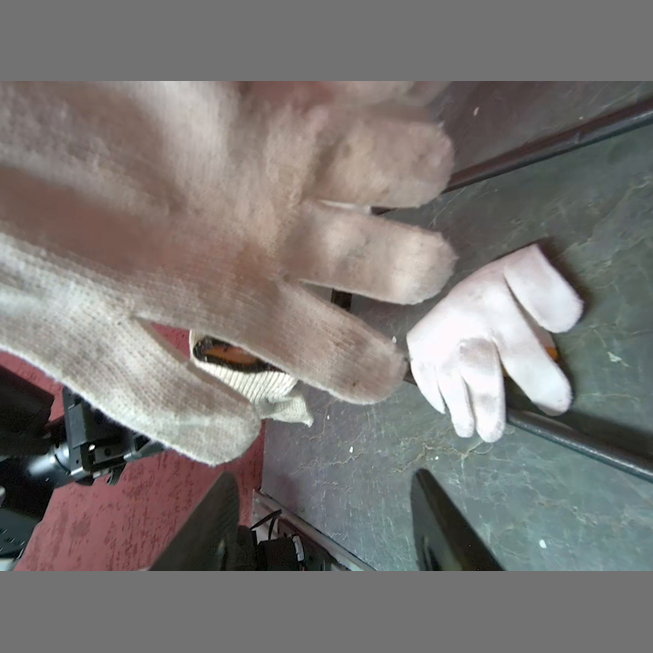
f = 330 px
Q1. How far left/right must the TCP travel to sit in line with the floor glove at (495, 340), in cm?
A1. For the floor glove at (495, 340): 13.1 cm to the right.

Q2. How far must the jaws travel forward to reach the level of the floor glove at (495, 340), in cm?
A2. 15.5 cm from the fingertips.

